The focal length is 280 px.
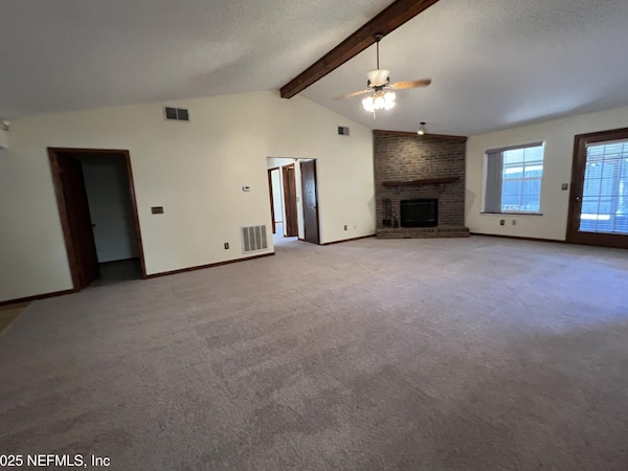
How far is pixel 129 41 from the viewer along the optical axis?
8.26 ft

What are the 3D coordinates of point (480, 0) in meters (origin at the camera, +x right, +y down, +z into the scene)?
(1.73, -2.43, 2.84)

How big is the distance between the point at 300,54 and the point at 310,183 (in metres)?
3.15

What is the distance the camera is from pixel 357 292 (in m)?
3.50

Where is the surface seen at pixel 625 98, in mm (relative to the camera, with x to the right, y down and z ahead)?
(5189, -2280, 4587)

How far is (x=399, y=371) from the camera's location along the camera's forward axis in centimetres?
198

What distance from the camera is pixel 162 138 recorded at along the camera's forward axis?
14.8 feet

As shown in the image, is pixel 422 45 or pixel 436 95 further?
pixel 436 95

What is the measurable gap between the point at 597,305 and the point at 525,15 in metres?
3.15

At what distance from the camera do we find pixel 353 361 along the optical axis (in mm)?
2114

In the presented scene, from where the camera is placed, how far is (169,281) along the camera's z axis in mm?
4414

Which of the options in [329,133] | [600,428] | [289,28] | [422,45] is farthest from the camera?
[329,133]

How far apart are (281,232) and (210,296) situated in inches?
222

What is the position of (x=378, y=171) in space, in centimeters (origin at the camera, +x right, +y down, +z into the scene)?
(173, -173, 742)

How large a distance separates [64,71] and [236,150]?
2692mm

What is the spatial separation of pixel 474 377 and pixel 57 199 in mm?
5251

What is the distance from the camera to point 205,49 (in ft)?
10.1

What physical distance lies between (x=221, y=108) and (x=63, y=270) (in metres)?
3.53

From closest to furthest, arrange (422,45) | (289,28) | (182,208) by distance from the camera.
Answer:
(289,28)
(422,45)
(182,208)

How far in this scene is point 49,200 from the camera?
383 cm

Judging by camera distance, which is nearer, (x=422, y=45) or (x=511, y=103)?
(x=422, y=45)

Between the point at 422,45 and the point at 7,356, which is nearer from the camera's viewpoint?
the point at 7,356

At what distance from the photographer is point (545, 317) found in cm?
264
